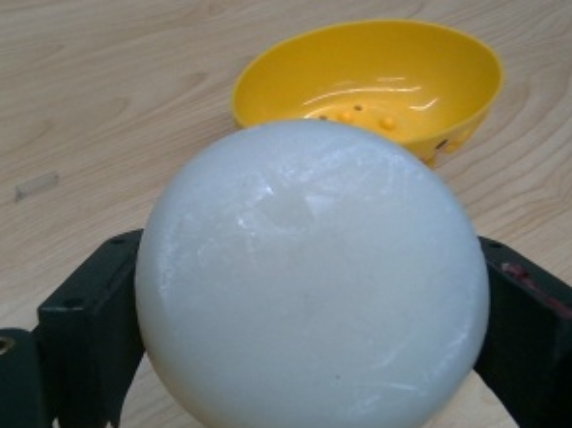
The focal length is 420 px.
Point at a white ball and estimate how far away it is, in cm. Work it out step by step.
Pixel: (313, 293)
Edge pixels: (136, 290), (487, 290)
Size in the image = 487 − 136 = 351 px
Actual size ≈ 6.3 cm
Depth = focal length × actual size / size in the image = 420 × 6.3 / 351 = 7.5 cm
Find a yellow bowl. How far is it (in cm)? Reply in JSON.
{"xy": [392, 76], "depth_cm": 21.5}
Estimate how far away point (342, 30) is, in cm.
20.4
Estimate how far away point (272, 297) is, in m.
0.070
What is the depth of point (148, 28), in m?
0.275
